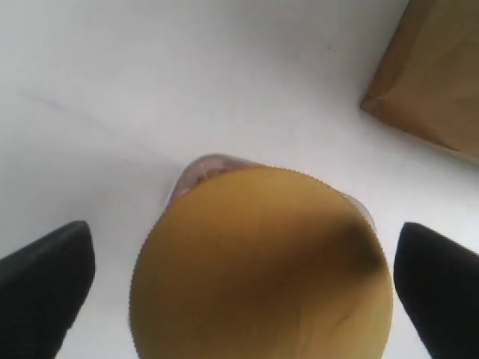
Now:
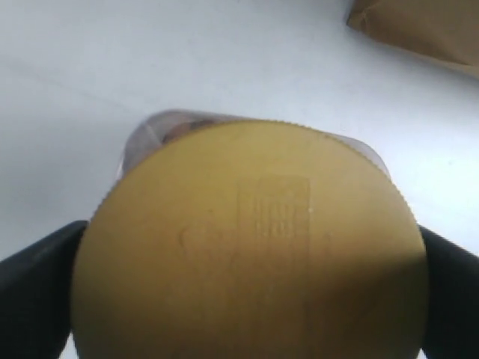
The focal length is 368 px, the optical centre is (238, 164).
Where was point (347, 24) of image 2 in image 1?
[360, 108]
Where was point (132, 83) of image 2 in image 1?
[177, 138]
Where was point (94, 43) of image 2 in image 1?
[152, 104]
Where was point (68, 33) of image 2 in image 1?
[132, 94]
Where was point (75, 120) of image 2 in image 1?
[127, 163]
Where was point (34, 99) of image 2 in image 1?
[97, 143]
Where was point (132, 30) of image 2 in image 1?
[183, 96]
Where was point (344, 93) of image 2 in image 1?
[354, 164]
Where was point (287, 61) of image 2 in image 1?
[307, 132]
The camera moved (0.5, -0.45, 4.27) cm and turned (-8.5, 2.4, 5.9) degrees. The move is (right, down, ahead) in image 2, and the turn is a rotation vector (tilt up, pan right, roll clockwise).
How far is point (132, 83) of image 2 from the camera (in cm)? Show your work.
Match in image 1: (177, 138)
Lens distortion: small
Without the rotation = (177, 138) rotated by (8.5, -2.4, -5.9) degrees = (154, 89)
Parallax in x = 154 − 132 = 22 px
Pixels from centre = 154 − 238 = -84 px
Depth = (focal length × move right − pixels from centre × move ahead) / parallax = (368 × 0.5 − (-84) × 4.27) / 22 = (184 − (-358.68)) / 22 = 542.68 / 22 = 24.7 cm
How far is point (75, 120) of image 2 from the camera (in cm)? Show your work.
Match in image 1: (127, 163)
Lens distortion: small
Without the rotation = (127, 163) rotated by (8.5, -2.4, -5.9) degrees = (106, 120)
Parallax in x = 106 − 75 = 31 px
Pixels from centre = 106 − 238 = -132 px
Depth = (focal length × move right − pixels from centre × move ahead) / parallax = (368 × 0.5 − (-132) × 4.27) / 31 = (184 − (-563.64)) / 31 = 747.64 / 31 = 24.1 cm
